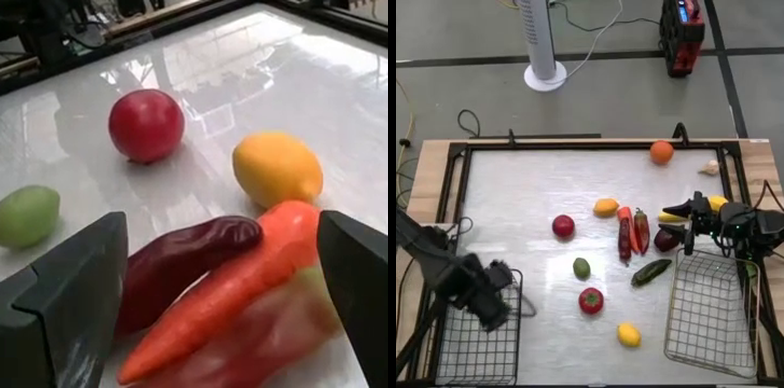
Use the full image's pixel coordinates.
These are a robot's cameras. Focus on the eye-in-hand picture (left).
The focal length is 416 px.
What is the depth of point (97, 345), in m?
0.08
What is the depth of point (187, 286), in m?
0.23
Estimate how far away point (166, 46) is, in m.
0.66
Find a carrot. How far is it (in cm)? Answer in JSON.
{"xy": [217, 286], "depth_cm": 22.8}
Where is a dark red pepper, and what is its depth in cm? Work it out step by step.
Position in the image: (180, 253)
Endpoints: (156, 238), (191, 284)
Size in the image = sqrt((191 - 156)^2 + (284 - 238)^2) = 58 px
Actual size: about 3.2 cm
Distance = focal length * actual size / size in the image = 416 * 3.2 / 58 = 23.0 cm
